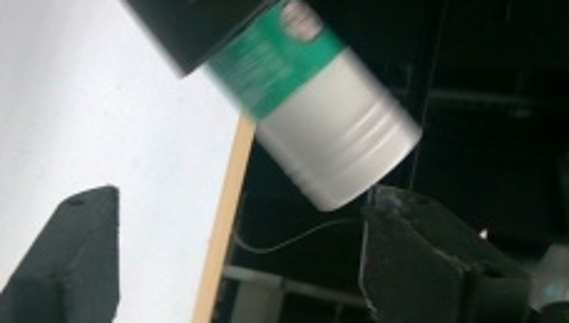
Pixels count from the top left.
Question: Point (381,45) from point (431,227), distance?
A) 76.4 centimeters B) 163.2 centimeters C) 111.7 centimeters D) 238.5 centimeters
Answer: B)

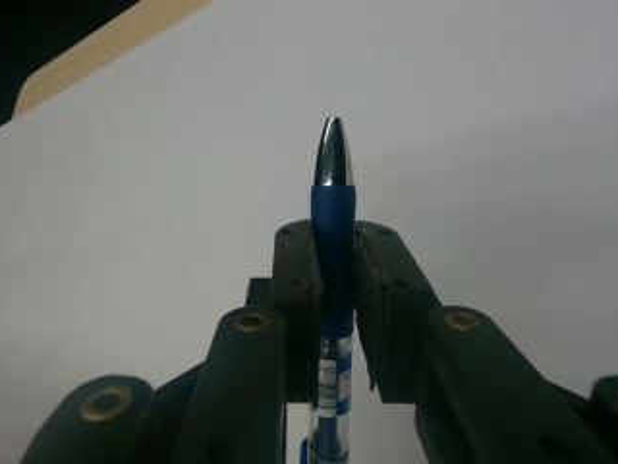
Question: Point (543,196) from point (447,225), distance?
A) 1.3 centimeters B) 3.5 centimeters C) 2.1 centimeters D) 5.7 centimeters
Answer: B)

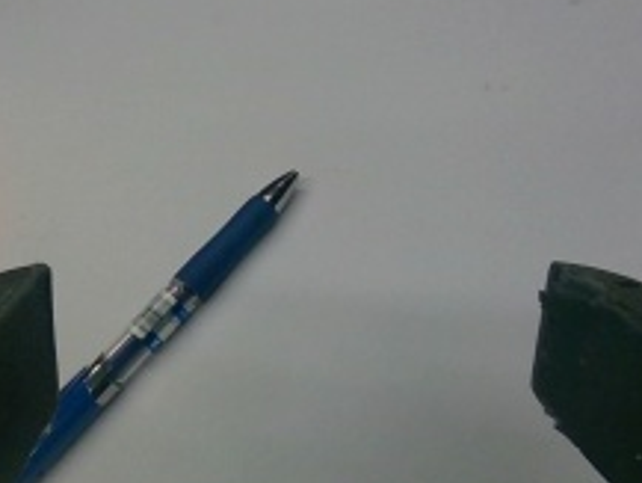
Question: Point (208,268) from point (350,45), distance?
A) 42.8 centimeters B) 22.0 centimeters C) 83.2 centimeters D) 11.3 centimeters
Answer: D)

